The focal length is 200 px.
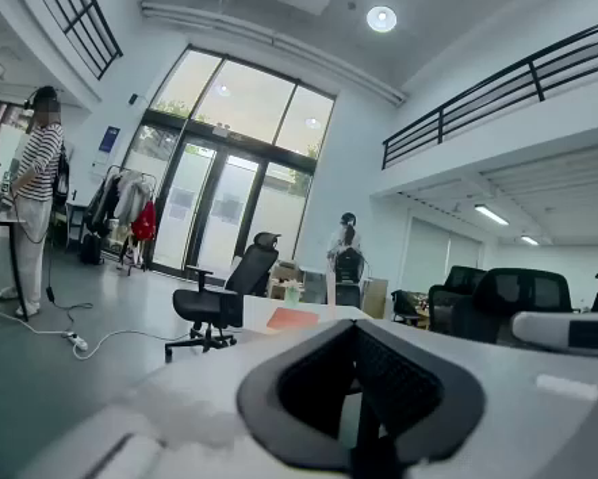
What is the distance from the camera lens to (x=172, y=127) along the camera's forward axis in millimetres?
3295

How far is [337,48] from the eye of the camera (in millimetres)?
3148

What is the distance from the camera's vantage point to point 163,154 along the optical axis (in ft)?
10.838

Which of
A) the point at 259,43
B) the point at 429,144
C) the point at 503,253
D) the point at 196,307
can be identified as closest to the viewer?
the point at 196,307

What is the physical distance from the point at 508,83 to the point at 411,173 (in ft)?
6.186

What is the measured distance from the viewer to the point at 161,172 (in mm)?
3315

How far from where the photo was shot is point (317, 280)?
3.337 meters

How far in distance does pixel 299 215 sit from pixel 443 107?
310.7 cm

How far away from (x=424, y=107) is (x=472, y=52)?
4.312 ft

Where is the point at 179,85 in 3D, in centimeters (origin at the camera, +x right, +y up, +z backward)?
(-253.0, 287.9, -325.1)

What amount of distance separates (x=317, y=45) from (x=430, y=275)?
5.704m

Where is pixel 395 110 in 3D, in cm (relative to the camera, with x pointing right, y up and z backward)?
(208.3, 293.9, -368.2)

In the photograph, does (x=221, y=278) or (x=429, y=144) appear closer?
(x=429, y=144)

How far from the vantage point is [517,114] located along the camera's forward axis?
1.080 m

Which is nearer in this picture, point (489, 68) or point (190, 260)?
point (489, 68)

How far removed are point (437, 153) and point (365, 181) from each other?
167.9 centimetres

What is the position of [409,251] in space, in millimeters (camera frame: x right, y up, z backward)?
(2361, -295, -3989)

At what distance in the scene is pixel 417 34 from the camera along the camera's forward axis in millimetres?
2177

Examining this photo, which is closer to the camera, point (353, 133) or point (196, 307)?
point (196, 307)

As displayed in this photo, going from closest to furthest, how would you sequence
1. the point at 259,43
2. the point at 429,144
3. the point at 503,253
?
1. the point at 429,144
2. the point at 259,43
3. the point at 503,253

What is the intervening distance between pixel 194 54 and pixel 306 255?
15.719 feet

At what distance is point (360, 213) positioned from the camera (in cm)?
374.5

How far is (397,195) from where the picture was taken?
3.871 m
